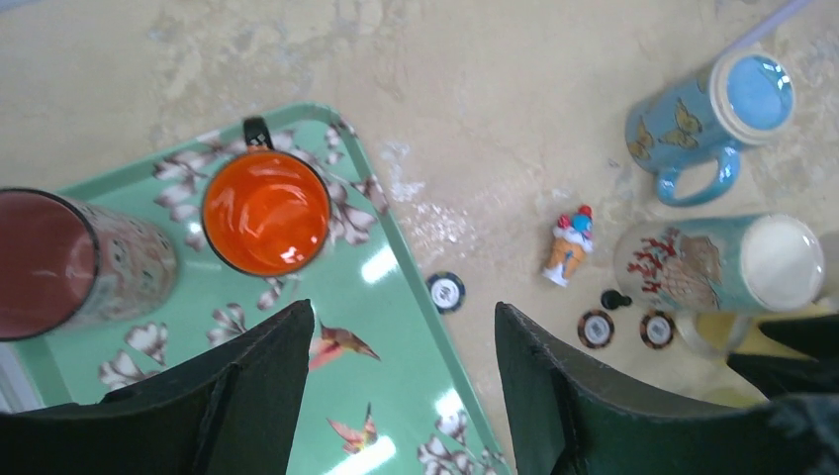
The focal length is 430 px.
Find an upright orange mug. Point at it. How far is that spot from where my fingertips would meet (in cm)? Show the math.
Where the fingertips would meet: pixel (403, 311), depth ~ 14.8 cm
Upright orange mug: pixel (265, 211), depth ~ 32.9 cm
Forward = object depth - fingertip depth = 32.9 - 14.8 = 18.1 cm
Right of the fingertips ~ -11.6 cm
Down from the fingertips ~ -4.7 cm
Straight-line distance = sqrt(forward**2 + right**2 + down**2) = sqrt(18.1**2 + (-11.6)**2 + (-4.7)**2) = 22.0 cm
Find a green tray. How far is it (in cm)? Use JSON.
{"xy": [416, 297], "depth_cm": 39.2}
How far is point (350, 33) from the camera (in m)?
0.404
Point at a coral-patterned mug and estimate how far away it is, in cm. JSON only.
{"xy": [712, 259], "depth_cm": 32.1}
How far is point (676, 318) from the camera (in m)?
0.441
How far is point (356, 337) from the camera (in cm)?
38.0
